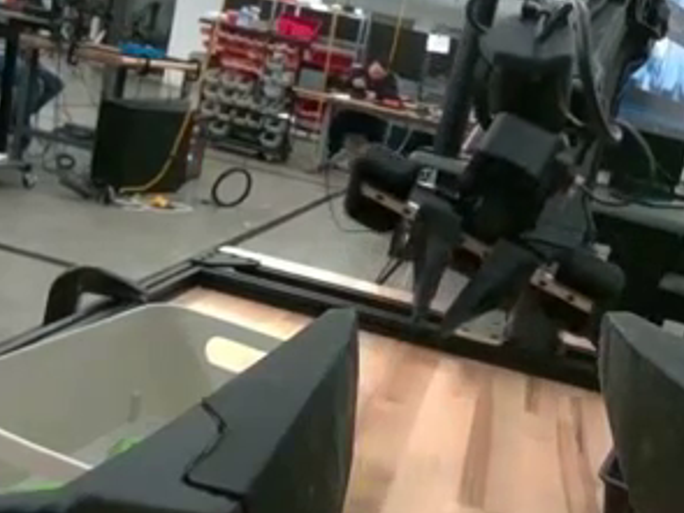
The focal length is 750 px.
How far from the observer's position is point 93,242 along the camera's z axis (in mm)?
3391

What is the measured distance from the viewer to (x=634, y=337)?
92 millimetres

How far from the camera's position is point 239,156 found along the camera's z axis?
4956mm

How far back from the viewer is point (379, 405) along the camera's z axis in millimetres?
614

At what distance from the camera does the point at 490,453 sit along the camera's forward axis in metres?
0.58

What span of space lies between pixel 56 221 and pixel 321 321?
370.5 cm

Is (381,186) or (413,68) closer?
(381,186)

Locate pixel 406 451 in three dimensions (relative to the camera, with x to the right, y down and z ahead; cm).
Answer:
(4.9, 14.2, 55.6)

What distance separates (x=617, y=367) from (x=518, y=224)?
36.7 cm

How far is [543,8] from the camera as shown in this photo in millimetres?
467

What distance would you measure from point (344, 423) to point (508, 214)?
378mm

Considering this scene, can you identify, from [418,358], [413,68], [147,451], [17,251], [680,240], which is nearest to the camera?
[147,451]

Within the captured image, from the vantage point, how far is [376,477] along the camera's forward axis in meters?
0.51

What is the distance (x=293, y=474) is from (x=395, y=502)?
0.44m

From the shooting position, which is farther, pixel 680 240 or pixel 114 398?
pixel 680 240

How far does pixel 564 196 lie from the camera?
17.99 inches

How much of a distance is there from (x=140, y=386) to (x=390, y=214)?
0.666 ft

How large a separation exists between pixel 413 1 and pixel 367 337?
441.6cm

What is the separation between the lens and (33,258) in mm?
3129

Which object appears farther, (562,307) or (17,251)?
(17,251)

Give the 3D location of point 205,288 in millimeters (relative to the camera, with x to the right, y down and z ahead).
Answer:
(-146, 34, 841)

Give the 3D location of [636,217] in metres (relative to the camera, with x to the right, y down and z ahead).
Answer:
(0.456, -0.061, 1.120)

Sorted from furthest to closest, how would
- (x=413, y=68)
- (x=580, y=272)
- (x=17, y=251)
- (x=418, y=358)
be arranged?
(x=413, y=68)
(x=17, y=251)
(x=418, y=358)
(x=580, y=272)
